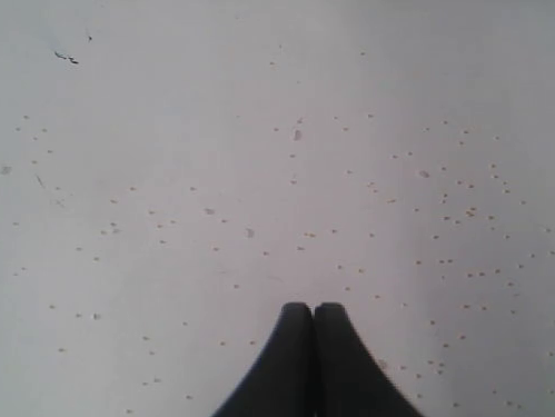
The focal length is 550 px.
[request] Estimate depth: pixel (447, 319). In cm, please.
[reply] 27.2 cm
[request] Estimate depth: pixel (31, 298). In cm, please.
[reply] 27.0 cm
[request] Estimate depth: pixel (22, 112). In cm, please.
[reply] 29.3 cm
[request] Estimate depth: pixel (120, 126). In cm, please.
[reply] 29.3 cm
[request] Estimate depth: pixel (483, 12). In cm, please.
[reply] 31.6 cm
